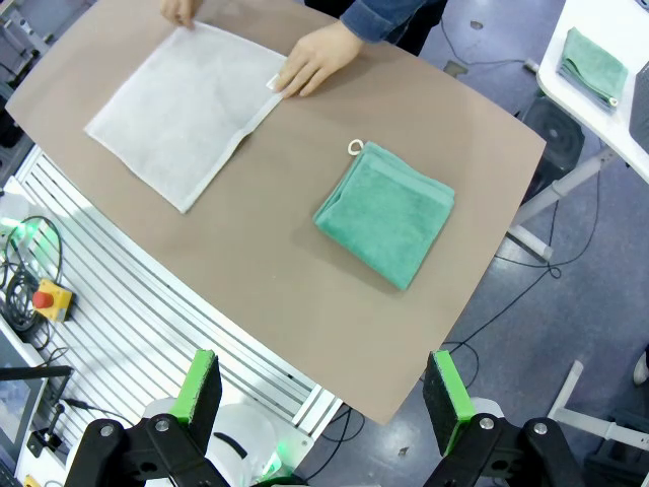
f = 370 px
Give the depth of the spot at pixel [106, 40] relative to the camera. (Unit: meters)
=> approx. 0.69m
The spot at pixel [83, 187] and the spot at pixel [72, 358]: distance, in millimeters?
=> approx. 390mm
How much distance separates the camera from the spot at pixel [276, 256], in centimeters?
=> approx. 57cm
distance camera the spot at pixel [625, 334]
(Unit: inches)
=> approx. 53in
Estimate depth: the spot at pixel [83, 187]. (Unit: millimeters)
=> approx. 604mm
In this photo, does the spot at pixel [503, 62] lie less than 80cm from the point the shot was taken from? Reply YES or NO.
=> NO
